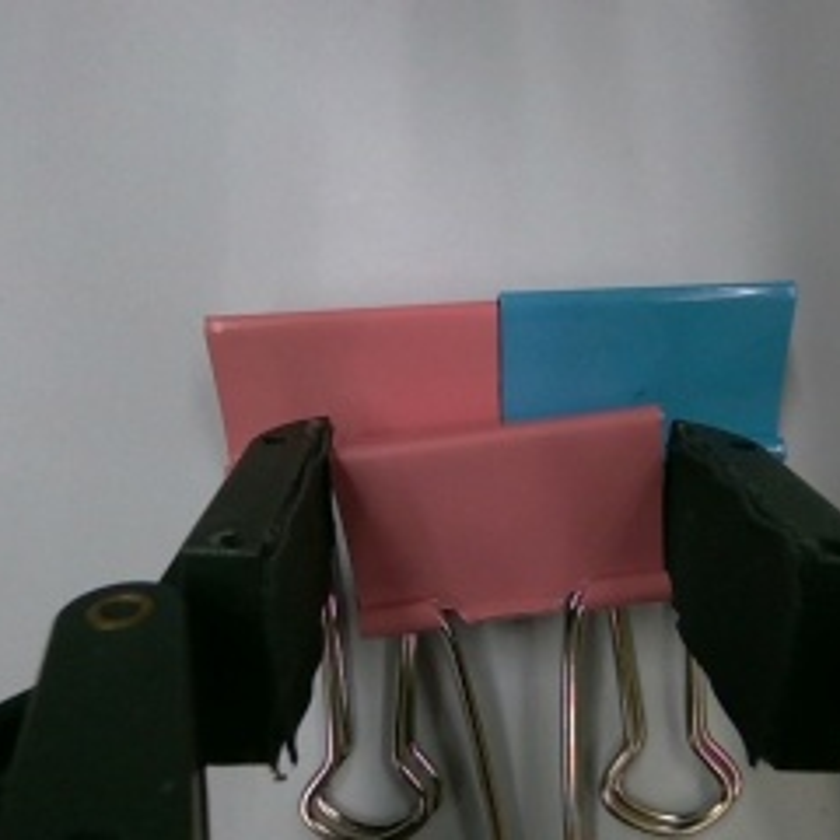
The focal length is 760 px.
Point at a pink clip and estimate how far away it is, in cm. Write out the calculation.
Pixel: (502, 516)
Opposite edges: (346, 541), (659, 505)
Span in pixels = √((659 - 346)² + (541 - 505)²) = 315 px
Real span ≈ 3.6 cm
Depth = focal length · real span / span in pixels = 760 · 3.6 / 315 = 8.7 cm
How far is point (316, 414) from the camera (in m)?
0.095
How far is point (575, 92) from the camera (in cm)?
13.6
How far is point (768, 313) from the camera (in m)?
0.103
